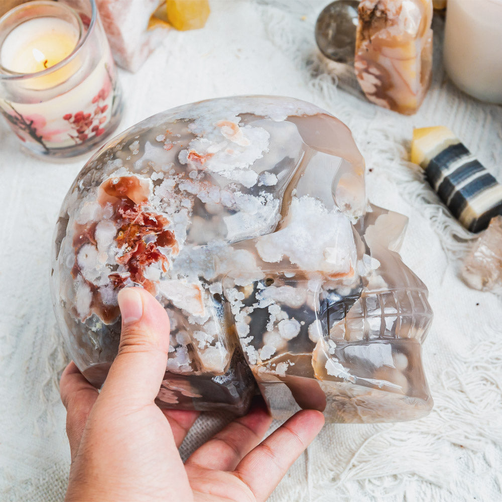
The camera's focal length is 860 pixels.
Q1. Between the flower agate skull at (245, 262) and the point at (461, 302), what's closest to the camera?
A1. the flower agate skull at (245, 262)

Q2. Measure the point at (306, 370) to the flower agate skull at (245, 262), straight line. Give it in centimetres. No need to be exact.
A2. 6 centimetres

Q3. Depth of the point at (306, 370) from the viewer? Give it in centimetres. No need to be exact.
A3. 40 centimetres

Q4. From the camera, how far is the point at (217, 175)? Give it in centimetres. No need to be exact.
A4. 40 centimetres

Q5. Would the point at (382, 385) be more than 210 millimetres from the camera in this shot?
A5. yes

